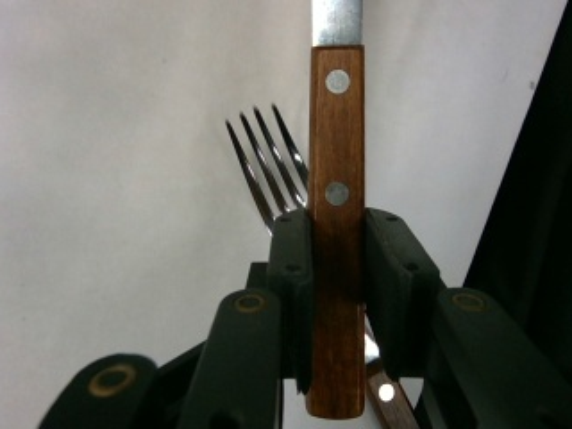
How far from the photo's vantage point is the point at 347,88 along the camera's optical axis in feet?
0.278

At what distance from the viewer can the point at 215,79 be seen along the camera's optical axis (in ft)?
0.496

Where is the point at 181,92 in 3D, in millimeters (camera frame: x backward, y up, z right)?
(-150, 47, -40)

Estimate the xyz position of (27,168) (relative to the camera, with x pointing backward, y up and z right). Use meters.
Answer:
(-0.147, 0.017, -0.095)

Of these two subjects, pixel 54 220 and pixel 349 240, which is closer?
pixel 349 240

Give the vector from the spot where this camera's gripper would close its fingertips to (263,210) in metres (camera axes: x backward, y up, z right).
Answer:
(-0.039, 0.009, -0.023)

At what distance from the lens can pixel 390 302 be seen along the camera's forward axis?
7.2 centimetres

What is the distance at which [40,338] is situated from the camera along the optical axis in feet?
0.482

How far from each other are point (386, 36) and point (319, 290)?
0.115 metres

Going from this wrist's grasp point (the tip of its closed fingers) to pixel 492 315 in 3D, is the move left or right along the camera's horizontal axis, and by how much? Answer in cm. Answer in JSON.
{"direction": "right", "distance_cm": 1.7}

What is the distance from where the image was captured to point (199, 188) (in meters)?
0.151

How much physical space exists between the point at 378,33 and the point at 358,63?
0.084 m

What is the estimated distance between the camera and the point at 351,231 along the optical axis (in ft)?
0.293

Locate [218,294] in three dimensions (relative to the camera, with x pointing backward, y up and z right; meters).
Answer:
(-0.151, -0.031, -0.025)

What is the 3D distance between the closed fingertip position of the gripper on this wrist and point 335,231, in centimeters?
2.4

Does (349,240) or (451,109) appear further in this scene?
(451,109)

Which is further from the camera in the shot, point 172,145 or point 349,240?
point 172,145

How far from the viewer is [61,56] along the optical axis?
0.148 metres

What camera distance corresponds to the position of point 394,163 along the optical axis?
0.508 feet

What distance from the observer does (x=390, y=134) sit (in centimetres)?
15.5

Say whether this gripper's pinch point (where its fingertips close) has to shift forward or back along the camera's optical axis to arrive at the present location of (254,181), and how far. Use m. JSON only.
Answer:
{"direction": "forward", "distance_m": 0.039}

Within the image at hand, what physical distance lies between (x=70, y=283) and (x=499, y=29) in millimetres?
199

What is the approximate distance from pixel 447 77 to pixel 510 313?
137 mm

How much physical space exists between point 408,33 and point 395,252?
11.9 centimetres

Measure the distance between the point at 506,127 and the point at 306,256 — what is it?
12.8 cm
